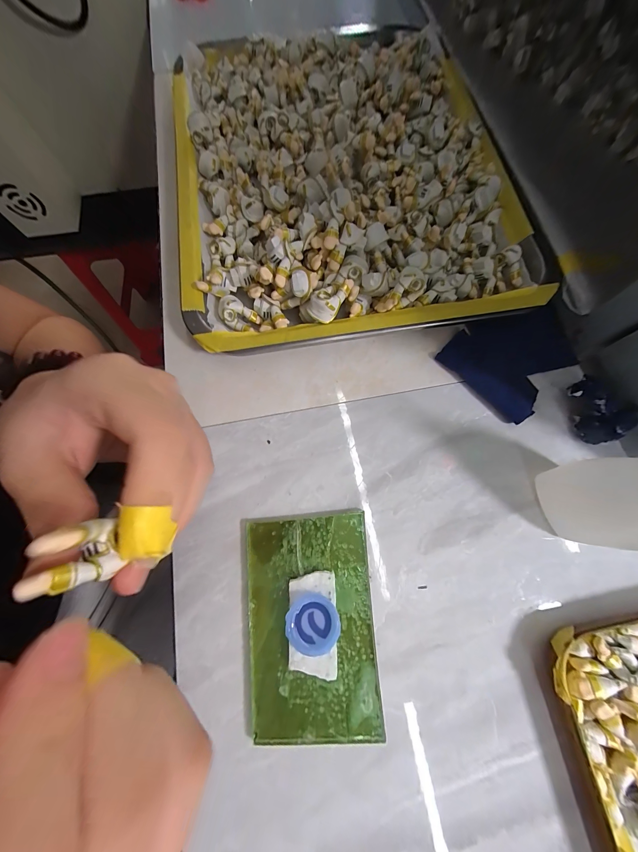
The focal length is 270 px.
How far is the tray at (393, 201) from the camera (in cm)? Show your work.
Opposite edges: (180, 284), (558, 284)
Real size ≈ 31.6 cm
Size in the image = 558 - 180 = 378 px
Depth = focal length · real size / size in the image = 270 · 31.6 / 378 = 22.6 cm
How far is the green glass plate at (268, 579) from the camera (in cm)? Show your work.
Opposite edges: (303, 515), (319, 744)
Real size ≈ 12.3 cm
Size in the image = √((319 - 303)² + (744 - 515)²) = 230 px
Depth = focal length · real size / size in the image = 270 · 12.3 / 230 = 14.4 cm
